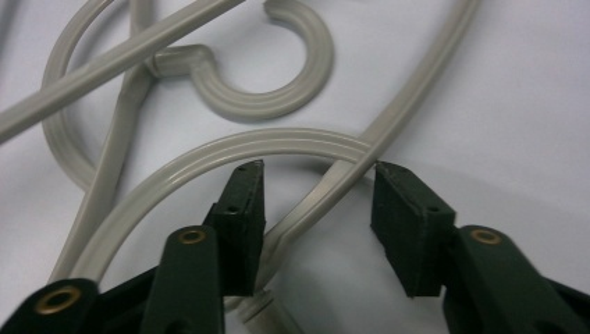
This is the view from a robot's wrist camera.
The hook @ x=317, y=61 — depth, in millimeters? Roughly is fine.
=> From the viewpoint of this photo, the hook @ x=317, y=61 is 130 mm away.
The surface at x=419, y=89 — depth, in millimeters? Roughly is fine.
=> From the viewpoint of this photo, the surface at x=419, y=89 is 116 mm away.
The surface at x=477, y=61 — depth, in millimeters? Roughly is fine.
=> From the viewpoint of this photo, the surface at x=477, y=61 is 122 mm away.
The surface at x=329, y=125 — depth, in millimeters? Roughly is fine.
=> From the viewpoint of this photo, the surface at x=329, y=125 is 123 mm away.
